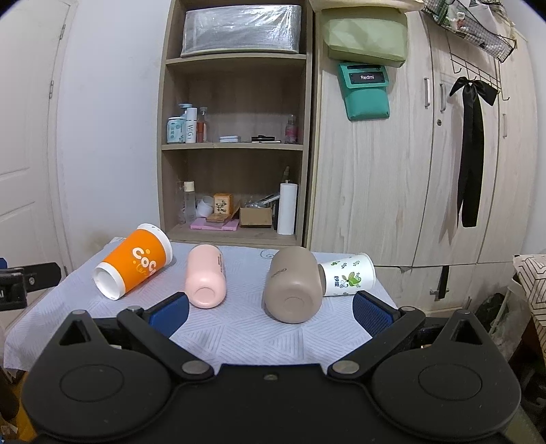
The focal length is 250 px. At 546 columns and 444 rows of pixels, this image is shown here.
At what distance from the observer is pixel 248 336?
295mm

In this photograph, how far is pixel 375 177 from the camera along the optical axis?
69.3 cm

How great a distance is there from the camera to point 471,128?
0.521 m

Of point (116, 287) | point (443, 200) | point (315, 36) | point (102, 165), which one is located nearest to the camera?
point (116, 287)

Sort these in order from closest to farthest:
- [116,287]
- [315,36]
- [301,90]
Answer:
[116,287] → [315,36] → [301,90]

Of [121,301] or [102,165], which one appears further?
[102,165]

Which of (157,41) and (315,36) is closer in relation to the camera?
(315,36)

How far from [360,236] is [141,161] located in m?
1.015

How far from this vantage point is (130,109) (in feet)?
3.190

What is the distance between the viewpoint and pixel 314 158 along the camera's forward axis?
2.263ft

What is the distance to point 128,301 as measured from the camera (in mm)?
328

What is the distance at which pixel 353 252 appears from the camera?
77.6 cm

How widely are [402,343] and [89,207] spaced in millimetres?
1504

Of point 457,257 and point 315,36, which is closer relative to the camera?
point 315,36

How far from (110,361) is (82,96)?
1.508m

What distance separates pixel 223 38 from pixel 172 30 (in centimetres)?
20.6

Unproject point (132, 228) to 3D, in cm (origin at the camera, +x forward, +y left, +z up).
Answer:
(117.9, 72.2, 3.9)

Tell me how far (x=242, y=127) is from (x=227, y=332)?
870mm

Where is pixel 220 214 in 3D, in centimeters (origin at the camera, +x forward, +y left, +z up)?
(96.3, 19.7, 8.0)

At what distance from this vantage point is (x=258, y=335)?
0.297 m

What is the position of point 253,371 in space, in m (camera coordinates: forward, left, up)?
(0.056, 0.004, -0.033)

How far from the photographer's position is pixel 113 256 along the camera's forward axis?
32.8 cm

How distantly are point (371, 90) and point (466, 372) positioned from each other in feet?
2.374
